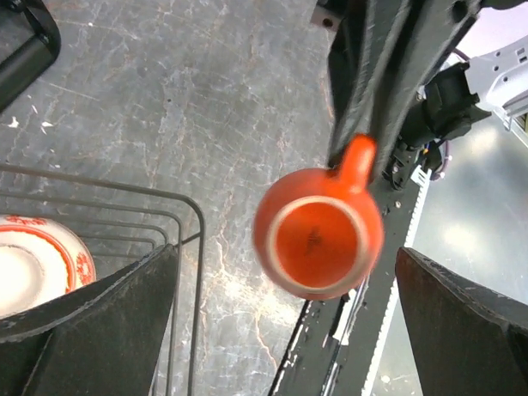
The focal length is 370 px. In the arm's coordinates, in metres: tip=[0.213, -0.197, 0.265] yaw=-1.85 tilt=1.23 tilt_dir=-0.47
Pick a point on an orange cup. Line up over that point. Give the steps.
Orange cup: at (317, 223)
Spot straight below the gripper: (278, 256)
Gap right in the picture ≈ 0.012 m
Gap up in the picture ≈ 0.013 m
Picture right, in the arm's axes = (cos(yaw), sin(yaw)) = (cos(-1.85), sin(-1.85)) = (-0.276, -0.961)
Picture up, in the arm's axes = (-sin(yaw), cos(yaw)) = (0.961, -0.276)
Move = gap right × picture right + gap up × picture up = 0.012 × (-0.276, -0.961) + 0.013 × (0.961, -0.276) = (0.009, -0.015) m
Goal = tip + move = (0.213, -0.197) + (0.009, -0.015) = (0.222, -0.212) m
Distance to move = √(0.009² + (-0.015)²) = 0.017 m
Lined up before moving (within 0.02 m)? 0.017 < 0.02, so yes
